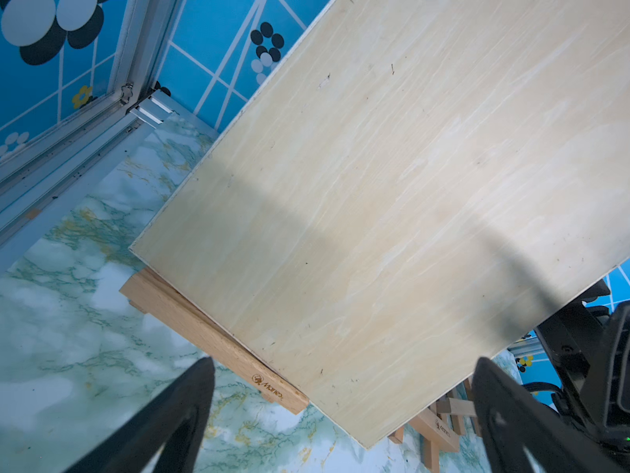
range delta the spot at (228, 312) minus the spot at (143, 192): -0.08 m
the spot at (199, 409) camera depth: 0.09 m
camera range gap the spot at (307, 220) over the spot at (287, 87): 0.03 m
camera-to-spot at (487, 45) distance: 0.15 m
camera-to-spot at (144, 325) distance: 0.27 m
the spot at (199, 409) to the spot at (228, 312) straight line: 0.15 m
